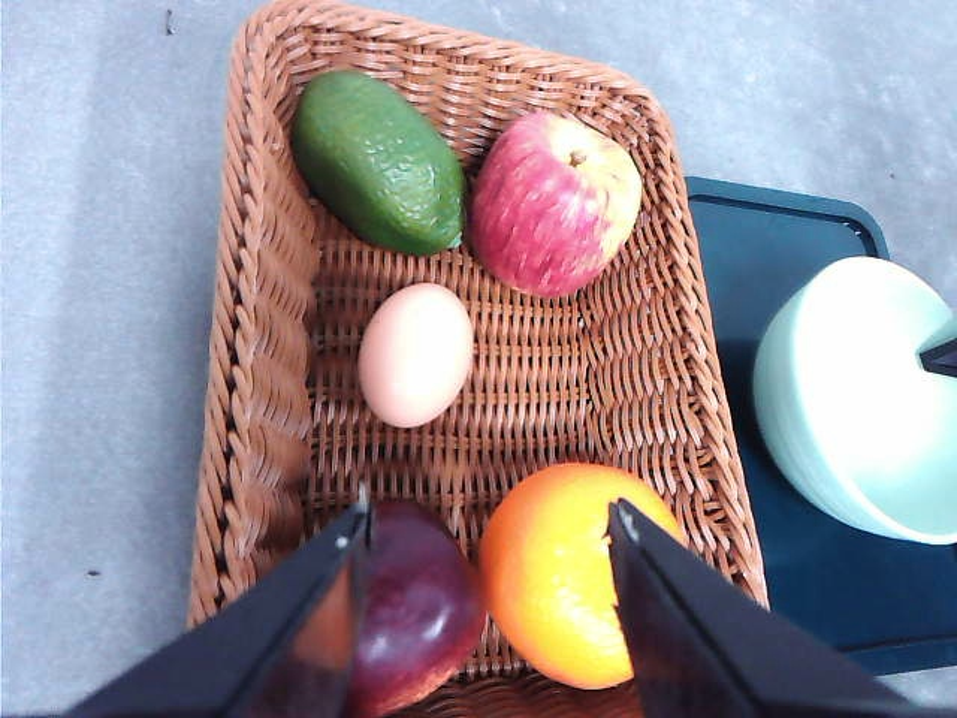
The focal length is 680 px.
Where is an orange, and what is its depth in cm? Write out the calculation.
Position in the image: (543, 549)
Edge pixels: (533, 666), (609, 468)
Size in pixels = √((609 - 533)² + (666 - 468)²) = 212 px
Real size ≈ 7.4 cm
Distance = focal length × real size / size in pixels = 680 × 7.4 / 212 = 23.7 cm
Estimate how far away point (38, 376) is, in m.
0.257
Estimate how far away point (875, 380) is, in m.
0.381
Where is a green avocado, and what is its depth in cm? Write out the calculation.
Position in the image: (370, 156)
Edge pixels: (304, 90), (456, 243)
Size in pixels = √((456 - 304)² + (243 - 90)²) = 216 px
Real size ≈ 8.5 cm
Distance = focal length × real size / size in pixels = 680 × 8.5 / 216 = 26.8 cm
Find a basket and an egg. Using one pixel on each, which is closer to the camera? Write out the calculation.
Basket: at (603, 374), depth ≈ 32.2 cm
Egg: at (420, 335), depth ≈ 25.9 cm
Depths: 25.9 < 32.2
Closer to the camera: egg
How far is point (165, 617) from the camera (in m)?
0.244
